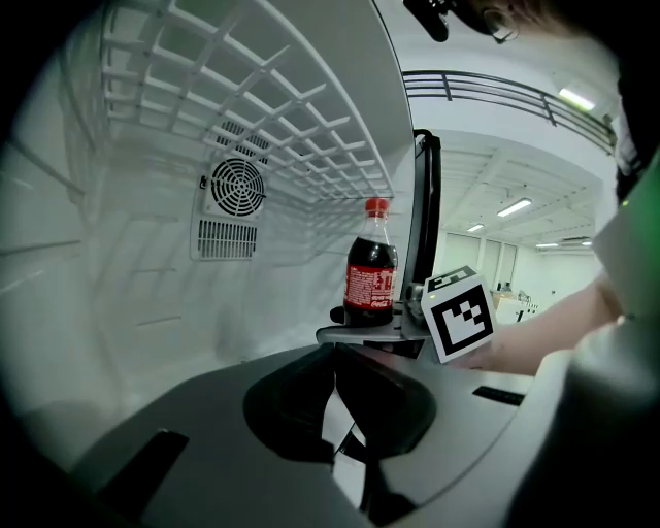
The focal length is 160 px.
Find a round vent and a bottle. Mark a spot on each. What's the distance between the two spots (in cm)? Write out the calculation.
Round vent: pixel (237, 184), depth ≈ 17.8 cm
Bottle: pixel (372, 256), depth ≈ 15.9 cm
Gap across the image ≈ 19.7 cm
Depth gap = 17.8 - 15.9 = 1.9 cm
Straight-line distance = sqrt(gap across the image^2 + depth gap^2) = sqrt(19.7^2 + 1.9^2) = 19.8 cm
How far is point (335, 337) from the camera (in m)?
0.157
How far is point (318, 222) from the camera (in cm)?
32.8
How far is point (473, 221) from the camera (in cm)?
362.9
